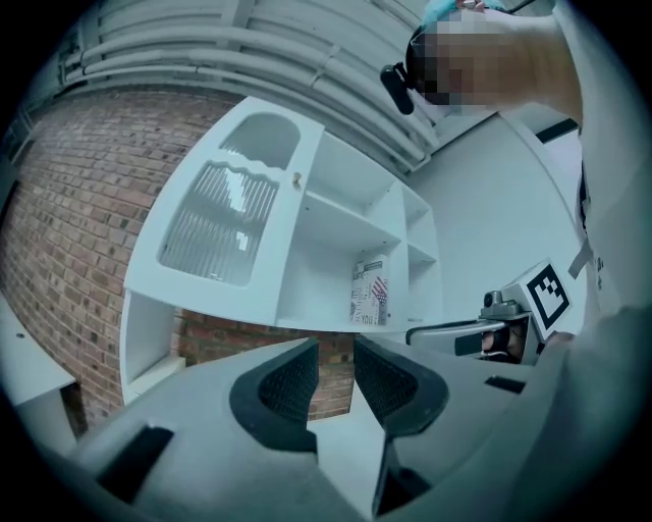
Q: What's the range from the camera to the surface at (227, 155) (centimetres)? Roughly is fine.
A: 27
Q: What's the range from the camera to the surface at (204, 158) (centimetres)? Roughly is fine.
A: 24
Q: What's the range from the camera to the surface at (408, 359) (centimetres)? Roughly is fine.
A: 6
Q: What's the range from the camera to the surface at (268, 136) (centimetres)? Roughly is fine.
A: 34
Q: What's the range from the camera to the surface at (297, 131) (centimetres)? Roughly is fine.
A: 39
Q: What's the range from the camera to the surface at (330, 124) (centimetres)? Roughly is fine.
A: 93
